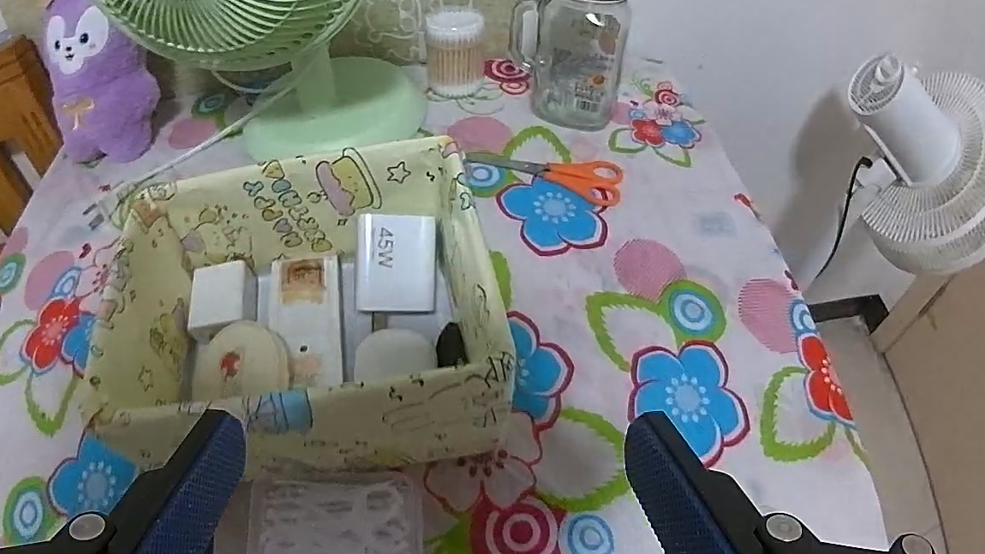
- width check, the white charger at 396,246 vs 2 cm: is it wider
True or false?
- True.
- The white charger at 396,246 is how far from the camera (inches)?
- 11.9 in.
